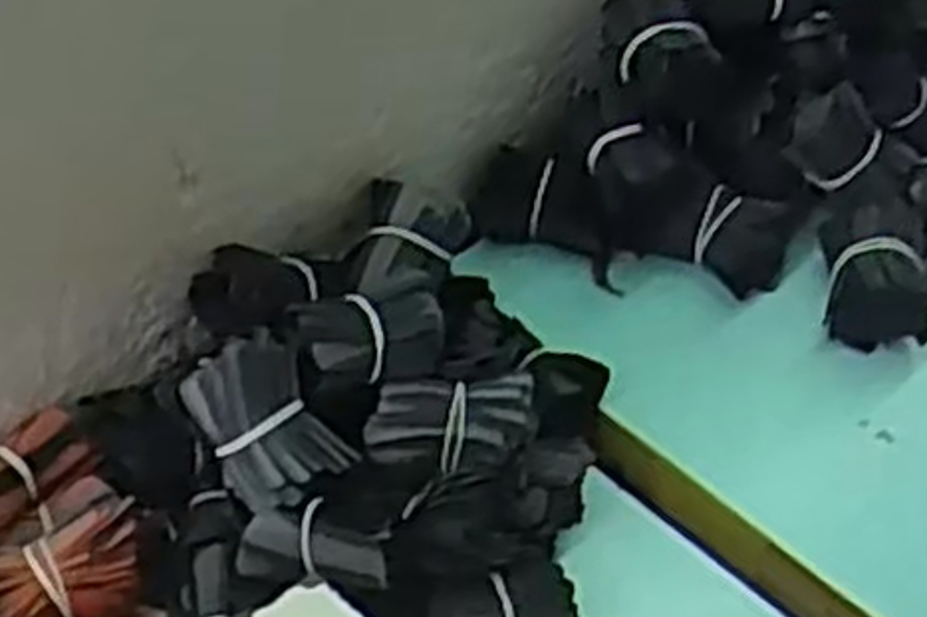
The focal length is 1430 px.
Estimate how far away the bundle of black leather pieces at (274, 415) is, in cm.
67.2
